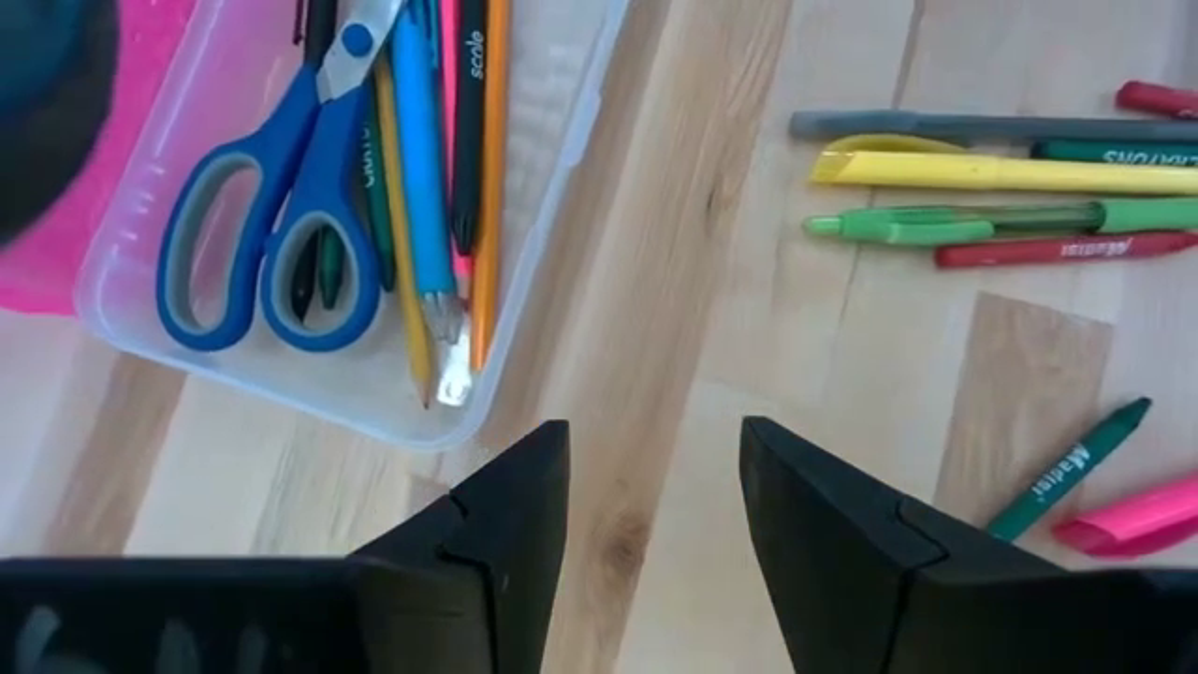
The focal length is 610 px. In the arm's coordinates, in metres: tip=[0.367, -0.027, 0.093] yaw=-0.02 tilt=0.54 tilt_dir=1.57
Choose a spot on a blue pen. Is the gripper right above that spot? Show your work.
Blue pen: at (425, 158)
Spot straight below the gripper: (638, 454)
Error right in the image: about -0.072 m
Error up in the image: about 0.099 m
Image right, in the arm's axes = (cos(yaw), sin(yaw)) = (cos(-0.02), sin(-0.02)) = (1.000, -0.020)
Image up, in the arm's axes = (-sin(yaw), cos(yaw)) = (0.020, 1.000)
Move = error right * image right + error up * image up = -0.072 * (1.000, -0.020) + 0.099 * (0.020, 1.000) = (-0.070, 0.100) m
Goal = tip + move = (0.367, -0.027) + (-0.070, 0.100) = (0.297, 0.073) m
Length of the move = sqrt((-0.070)^2 + 0.100^2) = 0.122 m
Lined up (within 0.02 m)? 0.122 >= 0.02, so no
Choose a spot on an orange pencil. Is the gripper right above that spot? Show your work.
Orange pencil: at (491, 225)
Spot straight below the gripper: (638, 454)
Error right in the image: about -0.051 m
Error up in the image: about 0.077 m
Image right, in the arm's axes = (cos(yaw), sin(yaw)) = (cos(-0.02), sin(-0.02)) = (1.000, -0.020)
Image up, in the arm's axes = (-sin(yaw), cos(yaw)) = (0.020, 1.000)
Move = error right * image right + error up * image up = -0.051 * (1.000, -0.020) + 0.077 * (0.020, 1.000) = (-0.049, 0.078) m
Goal = tip + move = (0.367, -0.027) + (-0.049, 0.078) = (0.318, 0.051) m
Length of the move = sqrt((-0.049)^2 + 0.078^2) = 0.092 m
Lined up (within 0.02 m)? 0.092 >= 0.02, so no
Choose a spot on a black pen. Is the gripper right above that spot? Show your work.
Black pen: at (470, 113)
Spot straight below the gripper: (638, 454)
Error right in the image: about -0.057 m
Error up in the image: about 0.115 m
Image right, in the arm's axes = (cos(yaw), sin(yaw)) = (cos(-0.02), sin(-0.02)) = (1.000, -0.020)
Image up, in the arm's axes = (-sin(yaw), cos(yaw)) = (0.020, 1.000)
Move = error right * image right + error up * image up = -0.057 * (1.000, -0.020) + 0.115 * (0.020, 1.000) = (-0.055, 0.116) m
Goal = tip + move = (0.367, -0.027) + (-0.055, 0.116) = (0.312, 0.089) m
Length of the move = sqrt((-0.055)^2 + 0.116^2) = 0.128 m
Lined up (within 0.02 m)? 0.128 >= 0.02, so no
